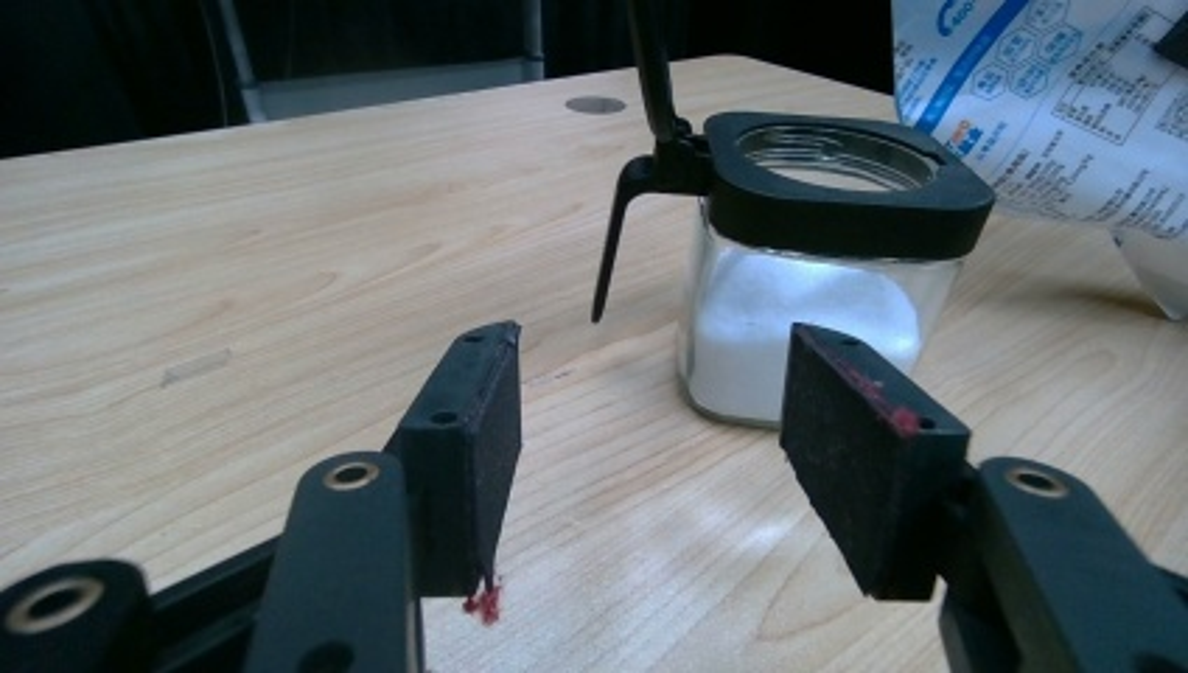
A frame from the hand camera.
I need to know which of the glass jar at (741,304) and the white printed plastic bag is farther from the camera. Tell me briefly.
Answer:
The white printed plastic bag, by depth.
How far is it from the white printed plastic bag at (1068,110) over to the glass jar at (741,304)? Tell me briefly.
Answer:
I get 6.2 in.
